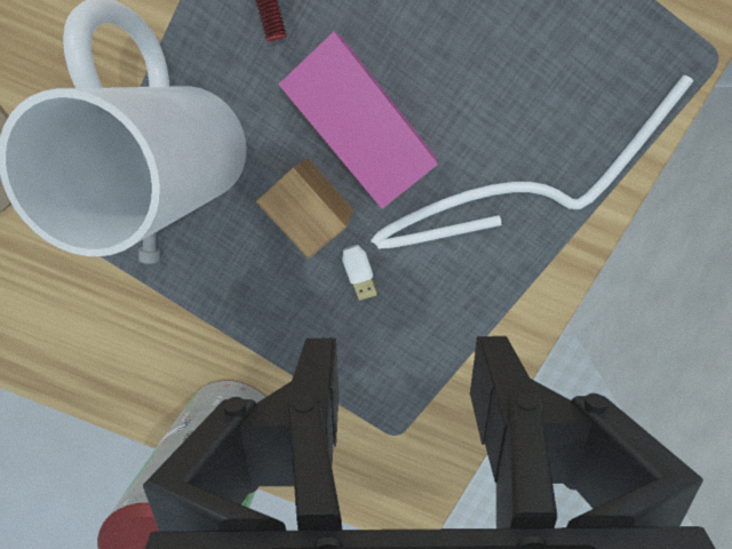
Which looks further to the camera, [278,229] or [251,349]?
[251,349]

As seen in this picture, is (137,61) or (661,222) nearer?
(137,61)

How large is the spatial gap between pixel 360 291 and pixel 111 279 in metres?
0.166

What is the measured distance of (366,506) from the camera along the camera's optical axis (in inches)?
15.56

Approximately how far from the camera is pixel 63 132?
0.239 meters

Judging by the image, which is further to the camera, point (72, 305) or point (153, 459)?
point (72, 305)

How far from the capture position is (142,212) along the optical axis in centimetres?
27.7

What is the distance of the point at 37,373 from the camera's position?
15.02 inches

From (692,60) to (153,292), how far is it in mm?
341

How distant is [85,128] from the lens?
255 mm

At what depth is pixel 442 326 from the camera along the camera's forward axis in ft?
1.115

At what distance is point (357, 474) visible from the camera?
15.20 inches

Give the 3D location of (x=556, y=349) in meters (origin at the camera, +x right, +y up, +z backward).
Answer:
(0.482, -0.190, -1.347)

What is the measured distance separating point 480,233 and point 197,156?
0.166 m

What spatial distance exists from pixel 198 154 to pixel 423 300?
6.36 inches

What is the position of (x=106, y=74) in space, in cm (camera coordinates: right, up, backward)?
(-14.9, 11.5, -30.6)

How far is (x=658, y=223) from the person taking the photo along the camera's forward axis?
0.945m
